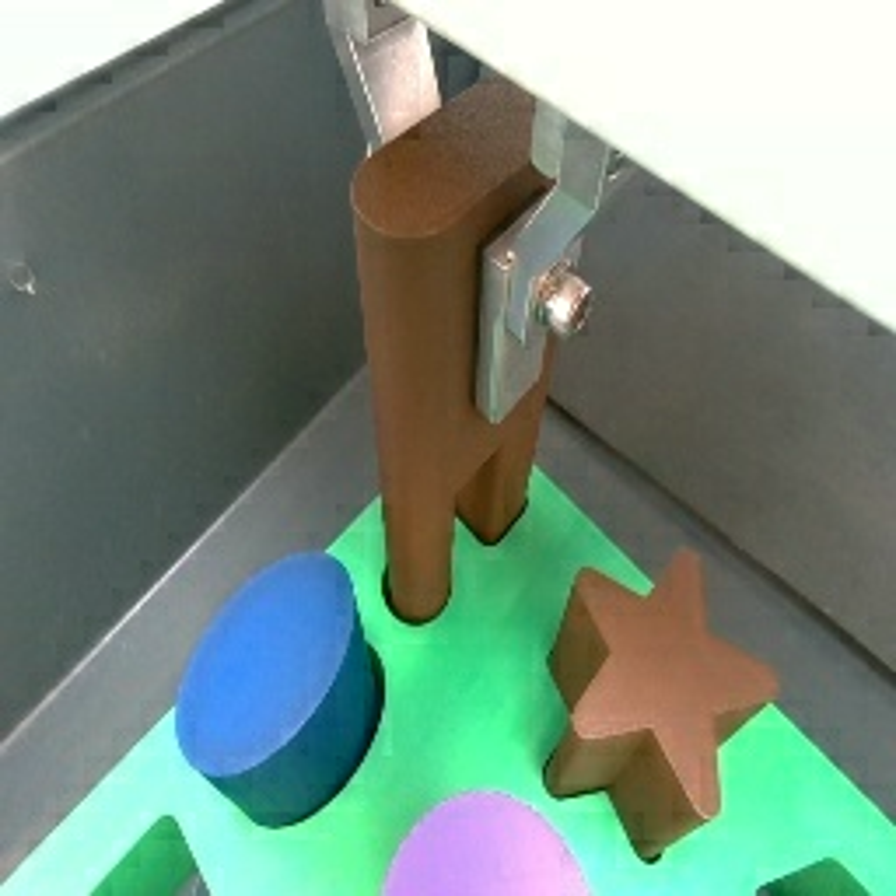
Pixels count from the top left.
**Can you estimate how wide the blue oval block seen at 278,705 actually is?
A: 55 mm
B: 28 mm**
A

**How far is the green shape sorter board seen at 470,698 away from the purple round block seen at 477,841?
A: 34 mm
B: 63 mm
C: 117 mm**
B

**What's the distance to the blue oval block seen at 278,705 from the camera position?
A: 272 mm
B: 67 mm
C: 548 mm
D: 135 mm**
D

